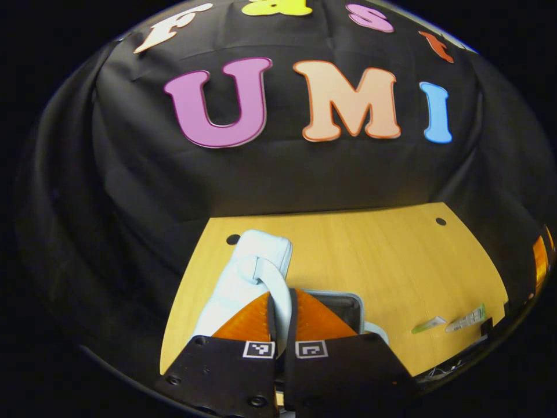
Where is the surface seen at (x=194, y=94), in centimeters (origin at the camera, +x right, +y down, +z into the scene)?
(-24.3, -36.8, 39.3)

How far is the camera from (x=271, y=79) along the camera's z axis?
38.4 centimetres

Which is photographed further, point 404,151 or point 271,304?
point 404,151

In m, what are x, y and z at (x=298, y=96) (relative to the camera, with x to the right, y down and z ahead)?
(0.051, -0.350, 0.420)

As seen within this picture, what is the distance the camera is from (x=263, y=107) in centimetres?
42.8

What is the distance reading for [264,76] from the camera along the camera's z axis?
0.375m

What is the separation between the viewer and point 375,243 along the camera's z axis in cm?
54.9

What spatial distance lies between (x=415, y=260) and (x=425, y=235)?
146mm

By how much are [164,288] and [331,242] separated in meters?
0.874

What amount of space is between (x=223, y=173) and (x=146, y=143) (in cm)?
31.5

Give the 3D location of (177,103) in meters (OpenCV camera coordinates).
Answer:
(-0.302, -0.355, 0.402)

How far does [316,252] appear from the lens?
0.557 m

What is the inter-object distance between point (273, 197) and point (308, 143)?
252mm

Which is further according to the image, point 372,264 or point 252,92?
point 372,264

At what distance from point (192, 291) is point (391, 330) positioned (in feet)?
1.855

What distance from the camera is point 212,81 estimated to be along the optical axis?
1.225 feet

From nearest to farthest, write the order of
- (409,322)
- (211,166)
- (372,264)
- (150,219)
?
(409,322) < (372,264) < (211,166) < (150,219)

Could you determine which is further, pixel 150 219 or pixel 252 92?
pixel 150 219

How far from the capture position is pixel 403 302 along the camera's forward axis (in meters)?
0.353

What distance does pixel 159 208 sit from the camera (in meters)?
0.667

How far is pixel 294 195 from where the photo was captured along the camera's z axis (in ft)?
2.158

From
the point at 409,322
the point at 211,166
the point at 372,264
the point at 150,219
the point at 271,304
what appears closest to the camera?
the point at 271,304

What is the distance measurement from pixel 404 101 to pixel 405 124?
0.097 m
